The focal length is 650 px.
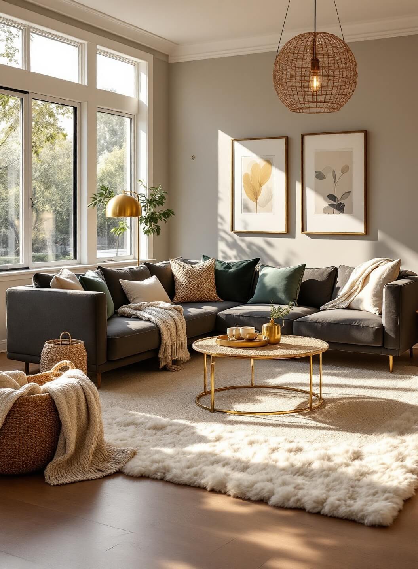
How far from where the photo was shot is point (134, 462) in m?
3.24

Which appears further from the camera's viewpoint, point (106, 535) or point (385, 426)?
point (385, 426)

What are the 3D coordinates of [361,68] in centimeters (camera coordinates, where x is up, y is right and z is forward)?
(230, 162, 695)

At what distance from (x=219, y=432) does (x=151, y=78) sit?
5.30m

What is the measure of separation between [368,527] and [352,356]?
348 cm

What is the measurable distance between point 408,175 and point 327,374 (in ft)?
8.84

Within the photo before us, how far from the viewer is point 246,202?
771 centimetres

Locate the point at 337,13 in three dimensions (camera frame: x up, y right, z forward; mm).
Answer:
(2710, 1285, 6527)

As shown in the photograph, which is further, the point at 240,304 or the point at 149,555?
the point at 240,304

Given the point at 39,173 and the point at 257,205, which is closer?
the point at 39,173

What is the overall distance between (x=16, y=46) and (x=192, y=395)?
3.77m

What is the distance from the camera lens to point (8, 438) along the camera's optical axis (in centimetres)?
308

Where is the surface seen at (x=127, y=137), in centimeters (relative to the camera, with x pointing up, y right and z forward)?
(175, -97, 776)

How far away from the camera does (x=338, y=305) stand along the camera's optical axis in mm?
5914

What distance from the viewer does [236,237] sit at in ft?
25.7

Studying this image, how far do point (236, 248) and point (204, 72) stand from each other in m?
2.17

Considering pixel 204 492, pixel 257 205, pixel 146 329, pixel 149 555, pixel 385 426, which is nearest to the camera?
pixel 149 555

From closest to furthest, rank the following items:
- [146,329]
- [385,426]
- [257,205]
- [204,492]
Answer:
[204,492] → [385,426] → [146,329] → [257,205]

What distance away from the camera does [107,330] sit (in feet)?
16.1

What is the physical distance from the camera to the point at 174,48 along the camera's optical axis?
26.1 feet

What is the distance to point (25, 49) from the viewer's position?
617 centimetres

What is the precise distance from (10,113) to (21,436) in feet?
12.8

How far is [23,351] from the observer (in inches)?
202
